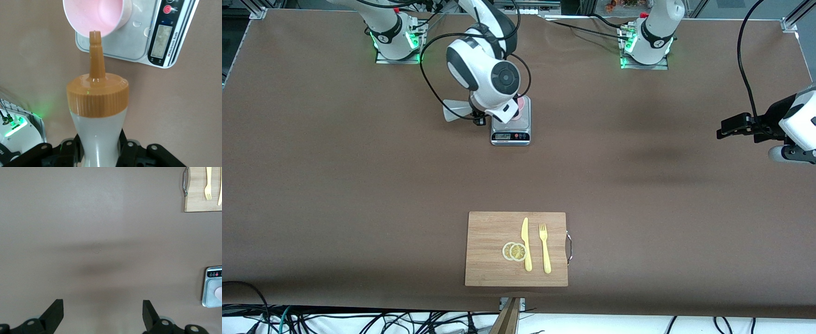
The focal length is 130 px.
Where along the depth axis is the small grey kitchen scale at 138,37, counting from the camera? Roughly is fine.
~23 centimeters.
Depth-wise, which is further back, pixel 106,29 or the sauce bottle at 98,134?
Pixel 106,29.
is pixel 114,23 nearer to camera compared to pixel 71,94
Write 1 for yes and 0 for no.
0
